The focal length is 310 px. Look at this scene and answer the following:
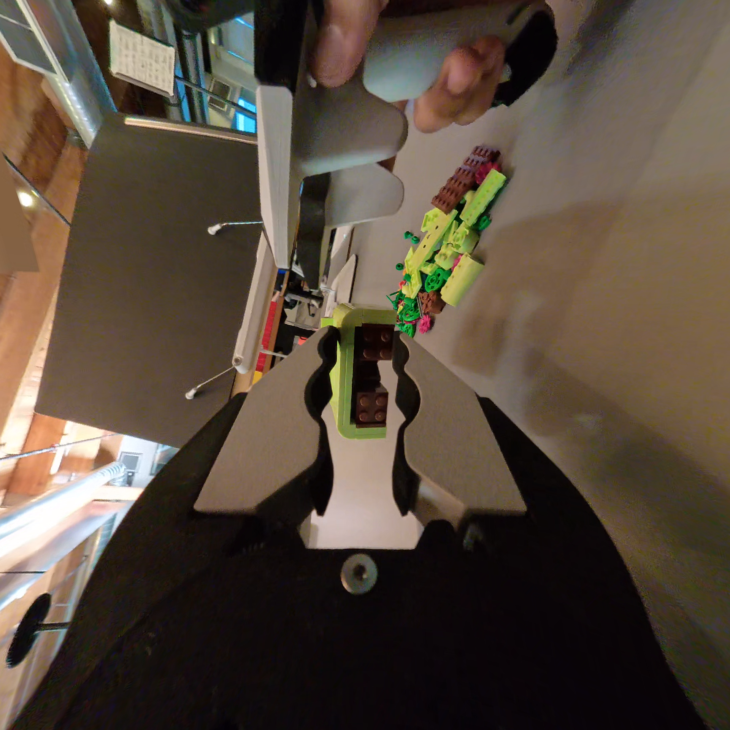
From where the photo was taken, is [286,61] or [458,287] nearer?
[286,61]

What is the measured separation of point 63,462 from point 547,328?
20.878 feet

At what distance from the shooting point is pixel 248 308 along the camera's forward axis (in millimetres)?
412

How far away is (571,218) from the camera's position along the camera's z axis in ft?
0.466

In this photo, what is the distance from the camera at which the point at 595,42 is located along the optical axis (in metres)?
0.150

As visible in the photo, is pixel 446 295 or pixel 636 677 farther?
pixel 446 295

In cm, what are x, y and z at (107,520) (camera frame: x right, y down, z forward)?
(-400.8, 242.0, 477.2)

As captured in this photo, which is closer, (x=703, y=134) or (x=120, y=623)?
(x=120, y=623)

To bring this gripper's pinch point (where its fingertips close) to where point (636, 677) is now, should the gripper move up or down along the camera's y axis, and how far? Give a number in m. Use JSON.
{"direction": "down", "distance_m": 0.058}

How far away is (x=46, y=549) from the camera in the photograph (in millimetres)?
3647

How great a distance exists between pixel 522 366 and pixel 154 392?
1.550 ft

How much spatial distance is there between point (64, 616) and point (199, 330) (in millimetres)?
7017

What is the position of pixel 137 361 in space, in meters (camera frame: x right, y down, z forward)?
(-0.325, -0.005, 0.437)

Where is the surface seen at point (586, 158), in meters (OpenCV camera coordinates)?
(0.102, -0.095, 0.142)

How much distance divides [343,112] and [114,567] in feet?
0.526

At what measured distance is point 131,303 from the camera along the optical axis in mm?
440

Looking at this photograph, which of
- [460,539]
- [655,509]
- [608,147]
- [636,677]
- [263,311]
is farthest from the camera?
[263,311]

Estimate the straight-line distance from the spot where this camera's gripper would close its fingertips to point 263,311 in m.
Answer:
0.317

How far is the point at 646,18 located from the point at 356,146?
5.28 inches

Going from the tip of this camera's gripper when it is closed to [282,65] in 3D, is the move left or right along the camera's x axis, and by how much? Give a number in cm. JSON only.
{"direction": "left", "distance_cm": 3.0}

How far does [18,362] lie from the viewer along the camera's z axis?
130.62 inches

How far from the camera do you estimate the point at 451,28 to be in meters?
0.138

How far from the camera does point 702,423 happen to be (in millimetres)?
87

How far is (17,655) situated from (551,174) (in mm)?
3684

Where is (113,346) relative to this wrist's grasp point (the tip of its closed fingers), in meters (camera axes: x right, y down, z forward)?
(-0.361, -0.013, 0.287)

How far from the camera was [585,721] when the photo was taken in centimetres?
3.7

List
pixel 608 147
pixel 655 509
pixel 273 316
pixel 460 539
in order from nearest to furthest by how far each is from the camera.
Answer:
pixel 460 539, pixel 655 509, pixel 608 147, pixel 273 316
